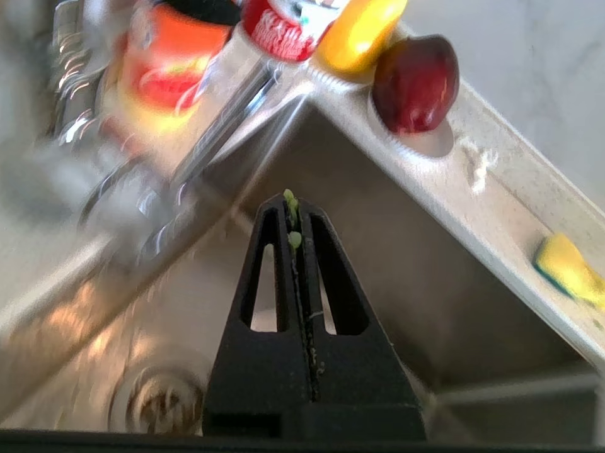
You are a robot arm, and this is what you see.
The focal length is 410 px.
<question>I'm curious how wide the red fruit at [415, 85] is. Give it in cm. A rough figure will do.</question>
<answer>Best guess: 8 cm.</answer>
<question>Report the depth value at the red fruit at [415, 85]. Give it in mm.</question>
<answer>Somewhere near 386 mm.</answer>
